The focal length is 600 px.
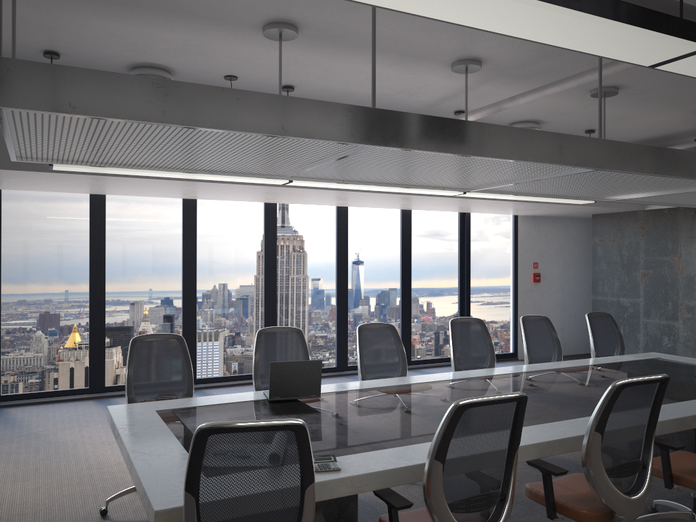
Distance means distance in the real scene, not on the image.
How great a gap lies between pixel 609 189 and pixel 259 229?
4.97 m

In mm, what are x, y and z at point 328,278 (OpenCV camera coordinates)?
(-292, 261, 9078)

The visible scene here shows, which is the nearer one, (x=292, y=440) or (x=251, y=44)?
(x=292, y=440)

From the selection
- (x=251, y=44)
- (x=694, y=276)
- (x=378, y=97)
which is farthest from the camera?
(x=694, y=276)

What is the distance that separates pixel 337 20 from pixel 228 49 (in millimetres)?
1022

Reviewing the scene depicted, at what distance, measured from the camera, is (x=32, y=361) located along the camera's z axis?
23.9 ft

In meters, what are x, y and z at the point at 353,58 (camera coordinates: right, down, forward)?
(0.04, -1.63, 4.85)

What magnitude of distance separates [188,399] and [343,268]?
514 centimetres

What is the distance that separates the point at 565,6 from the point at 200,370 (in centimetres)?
728

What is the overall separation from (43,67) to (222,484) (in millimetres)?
1745

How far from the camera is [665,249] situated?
9.05 meters

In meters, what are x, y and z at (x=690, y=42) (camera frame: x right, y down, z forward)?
(1.17, -0.75, 2.07)

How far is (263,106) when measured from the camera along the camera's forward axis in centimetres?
276

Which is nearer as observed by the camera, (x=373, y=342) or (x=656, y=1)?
(x=656, y=1)

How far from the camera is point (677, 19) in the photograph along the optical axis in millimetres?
2034

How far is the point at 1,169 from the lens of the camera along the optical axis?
5.44 m

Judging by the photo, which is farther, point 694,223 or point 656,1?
point 694,223

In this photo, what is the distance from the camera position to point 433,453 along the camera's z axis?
99.0 inches

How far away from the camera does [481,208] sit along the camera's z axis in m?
9.17

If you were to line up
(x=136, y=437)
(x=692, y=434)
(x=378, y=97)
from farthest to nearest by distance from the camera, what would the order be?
1. (x=378, y=97)
2. (x=692, y=434)
3. (x=136, y=437)

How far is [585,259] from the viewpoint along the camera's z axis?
37.4 feet

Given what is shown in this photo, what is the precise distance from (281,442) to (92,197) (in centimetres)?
631

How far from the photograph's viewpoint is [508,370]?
212 inches
